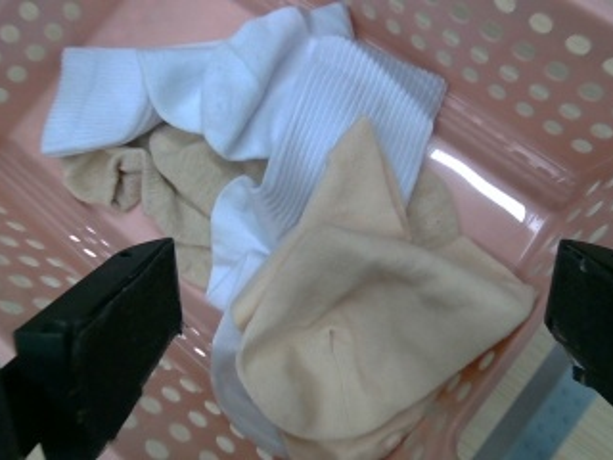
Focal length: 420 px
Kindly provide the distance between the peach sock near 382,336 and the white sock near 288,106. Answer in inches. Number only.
4.5

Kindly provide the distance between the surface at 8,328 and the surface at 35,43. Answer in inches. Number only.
6.3

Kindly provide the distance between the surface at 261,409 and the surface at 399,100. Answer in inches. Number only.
6.0

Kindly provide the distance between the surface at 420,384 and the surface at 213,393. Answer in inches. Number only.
3.7

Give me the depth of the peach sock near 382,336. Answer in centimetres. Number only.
17.0

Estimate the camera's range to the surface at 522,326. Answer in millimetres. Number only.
149

